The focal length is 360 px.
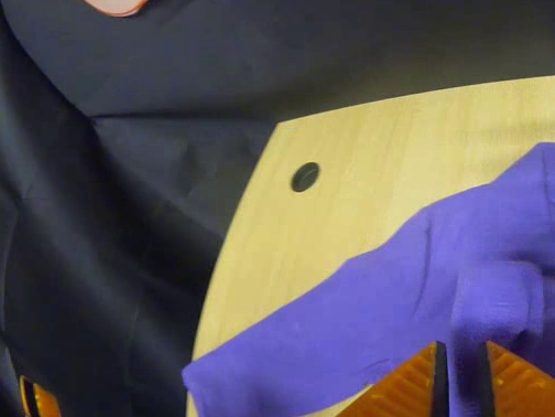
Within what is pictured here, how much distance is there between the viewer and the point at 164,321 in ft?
3.223

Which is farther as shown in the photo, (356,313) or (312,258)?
(312,258)

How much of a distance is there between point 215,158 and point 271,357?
0.514 m

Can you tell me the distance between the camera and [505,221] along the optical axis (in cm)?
27.4

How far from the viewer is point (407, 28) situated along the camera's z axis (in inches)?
13.06

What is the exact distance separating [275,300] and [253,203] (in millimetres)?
207

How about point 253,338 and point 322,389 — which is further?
point 253,338

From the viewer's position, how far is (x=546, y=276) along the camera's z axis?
22.5 centimetres

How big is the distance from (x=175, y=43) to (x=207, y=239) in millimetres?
614

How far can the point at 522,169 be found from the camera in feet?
0.928

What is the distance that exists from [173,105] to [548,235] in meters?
0.648

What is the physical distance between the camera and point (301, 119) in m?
0.638

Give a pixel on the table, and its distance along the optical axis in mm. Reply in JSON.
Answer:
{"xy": [424, 124], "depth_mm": 433}

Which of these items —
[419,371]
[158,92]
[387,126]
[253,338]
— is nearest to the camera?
[419,371]

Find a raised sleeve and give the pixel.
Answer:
(494, 306)

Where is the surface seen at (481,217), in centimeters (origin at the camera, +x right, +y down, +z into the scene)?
(19.2, 1.1, 29.7)

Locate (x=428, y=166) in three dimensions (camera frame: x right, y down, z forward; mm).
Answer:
(178, -58, 391)

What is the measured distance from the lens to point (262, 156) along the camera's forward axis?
2.157ft

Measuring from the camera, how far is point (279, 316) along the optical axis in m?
0.421
